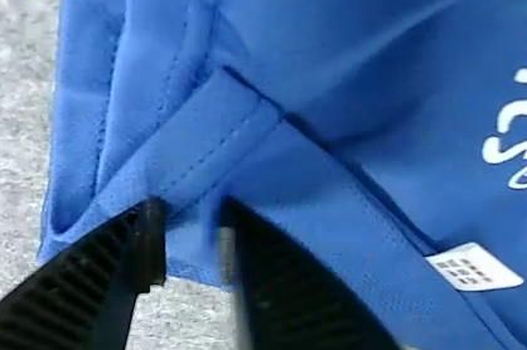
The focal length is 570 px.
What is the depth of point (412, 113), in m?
0.126
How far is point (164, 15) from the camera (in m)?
0.116
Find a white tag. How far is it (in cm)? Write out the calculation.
Location: (468, 266)
Endpoints: (459, 289), (488, 252)
Size in pixels = √((488 − 459)² + (289 − 252)²) = 47 px
Real size ≈ 1.3 cm
Distance from the camera = focal length × real size ÷ size in pixels = 570 × 1.3 ÷ 47 = 15.8 cm
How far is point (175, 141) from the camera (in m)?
0.131
